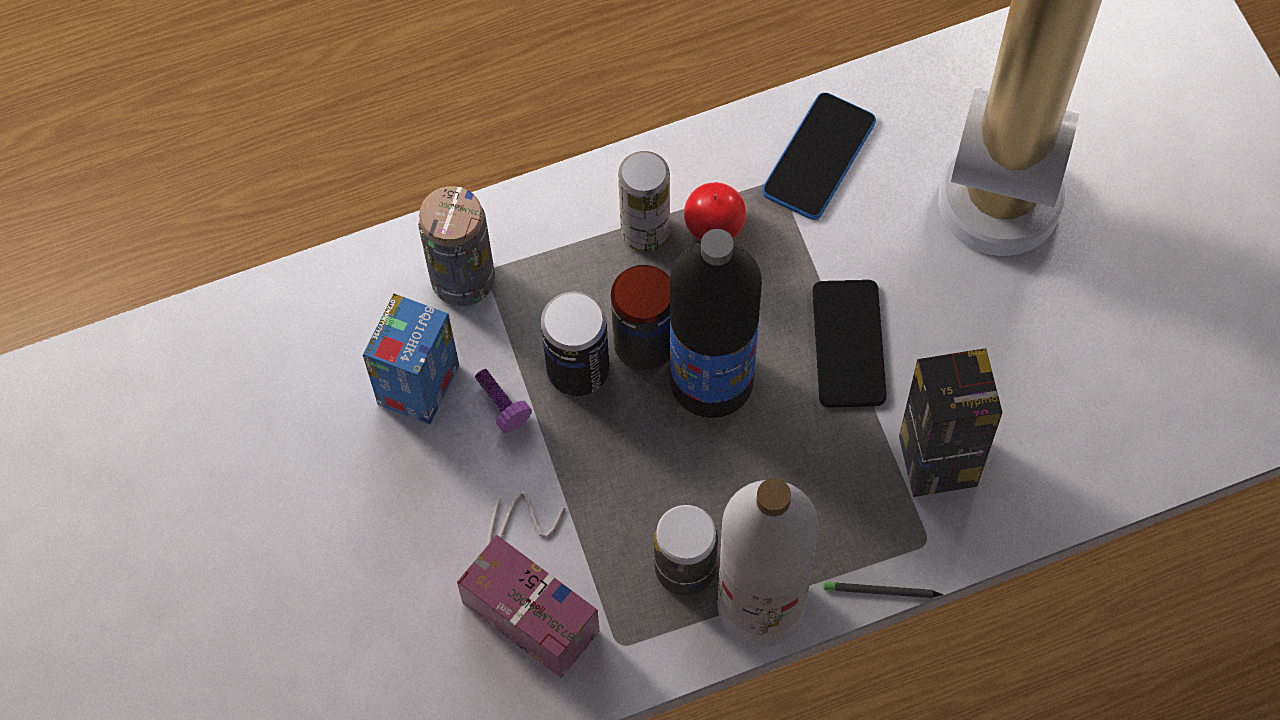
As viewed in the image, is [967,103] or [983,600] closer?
[967,103]

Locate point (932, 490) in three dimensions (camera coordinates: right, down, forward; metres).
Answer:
(0.298, 0.133, 2.296)

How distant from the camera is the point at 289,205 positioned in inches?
130.38

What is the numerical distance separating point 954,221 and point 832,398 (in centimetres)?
23.8

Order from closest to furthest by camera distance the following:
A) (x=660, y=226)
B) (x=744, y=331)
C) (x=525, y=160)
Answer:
(x=744, y=331) → (x=660, y=226) → (x=525, y=160)

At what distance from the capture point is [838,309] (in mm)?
2385

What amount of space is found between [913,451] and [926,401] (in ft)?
0.417

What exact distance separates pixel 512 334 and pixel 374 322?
14.8 centimetres

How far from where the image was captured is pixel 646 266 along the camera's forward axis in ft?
7.488

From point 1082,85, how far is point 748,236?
418 mm

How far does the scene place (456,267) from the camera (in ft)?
7.583

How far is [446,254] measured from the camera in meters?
2.285

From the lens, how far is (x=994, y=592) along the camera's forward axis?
10.015 ft

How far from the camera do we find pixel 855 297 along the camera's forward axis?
239.0 centimetres

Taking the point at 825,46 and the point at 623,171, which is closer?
the point at 623,171

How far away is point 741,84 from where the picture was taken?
338.6 centimetres

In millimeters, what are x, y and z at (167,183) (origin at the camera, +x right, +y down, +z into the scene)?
(-698, -261, 3330)
